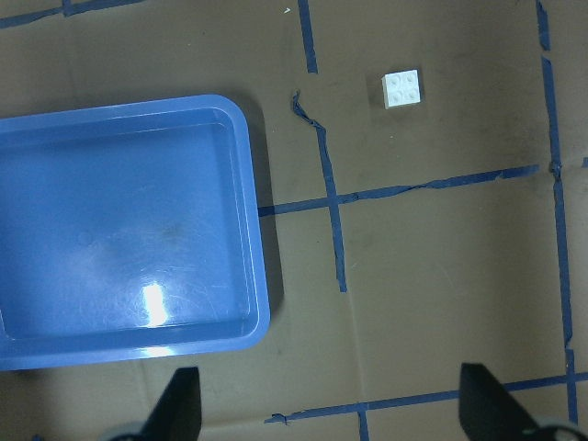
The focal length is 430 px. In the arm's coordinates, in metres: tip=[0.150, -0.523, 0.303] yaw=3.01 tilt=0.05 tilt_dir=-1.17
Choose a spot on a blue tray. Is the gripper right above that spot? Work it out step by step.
Blue tray: at (131, 257)
Where the gripper would land: (315, 254)
Offset right in the picture ~ -0.203 m
Offset up in the picture ~ 0.000 m
Picture right, in the arm's axes = (cos(yaw), sin(yaw)) = (cos(3.01), sin(3.01)) = (-0.991, 0.131)
Picture up, in the arm's axes = (-sin(yaw), cos(yaw)) = (-0.131, -0.991)
Move = offset right * picture right + offset up * picture up = -0.203 * (-0.991, 0.131) + 0.000 * (-0.131, -0.991) = (0.201, -0.027) m
New position = tip + move = (0.150, -0.523) + (0.201, -0.027) = (0.351, -0.550) m
Distance to move = sqrt(0.201**2 + (-0.027)**2) = 0.203 m
Lined up (within 0.02 m)? 0.203 >= 0.02, so no
